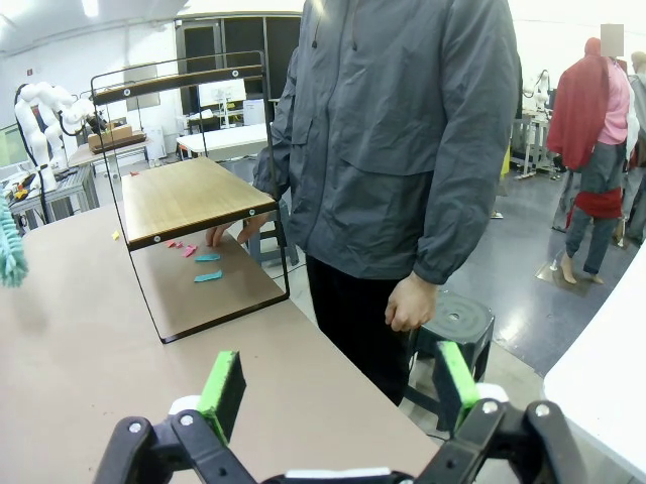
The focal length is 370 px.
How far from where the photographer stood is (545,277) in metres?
2.08

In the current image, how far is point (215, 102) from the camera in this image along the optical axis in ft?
17.18

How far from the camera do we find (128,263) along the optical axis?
0.69m

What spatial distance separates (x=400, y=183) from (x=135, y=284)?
1.656 ft

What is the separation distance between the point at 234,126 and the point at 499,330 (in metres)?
5.24

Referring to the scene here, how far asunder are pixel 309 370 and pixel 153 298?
0.32m

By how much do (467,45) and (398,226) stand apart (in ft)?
1.00

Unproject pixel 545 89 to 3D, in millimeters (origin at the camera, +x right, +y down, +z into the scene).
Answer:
(3098, -2270, 4047)

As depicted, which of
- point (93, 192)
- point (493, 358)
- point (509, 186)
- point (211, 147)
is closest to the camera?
point (493, 358)

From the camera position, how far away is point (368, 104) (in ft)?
1.76

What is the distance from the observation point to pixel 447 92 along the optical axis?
45.9 centimetres

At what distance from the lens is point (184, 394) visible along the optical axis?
395mm

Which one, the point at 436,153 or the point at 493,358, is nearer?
the point at 436,153

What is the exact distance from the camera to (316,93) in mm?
628

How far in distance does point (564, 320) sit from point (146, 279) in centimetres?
202.1

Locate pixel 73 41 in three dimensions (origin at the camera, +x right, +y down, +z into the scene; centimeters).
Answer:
(-431.3, -362.4, 442.3)

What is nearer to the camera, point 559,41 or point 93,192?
point 93,192

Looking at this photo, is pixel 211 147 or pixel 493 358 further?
pixel 211 147

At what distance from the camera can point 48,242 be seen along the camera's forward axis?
0.82m

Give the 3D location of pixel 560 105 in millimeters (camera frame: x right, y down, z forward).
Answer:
(1383, -854, 1679)

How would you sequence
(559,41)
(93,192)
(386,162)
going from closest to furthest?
(386,162) → (93,192) → (559,41)

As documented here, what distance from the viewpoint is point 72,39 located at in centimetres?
439.4

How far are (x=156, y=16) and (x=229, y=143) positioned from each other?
5.45m
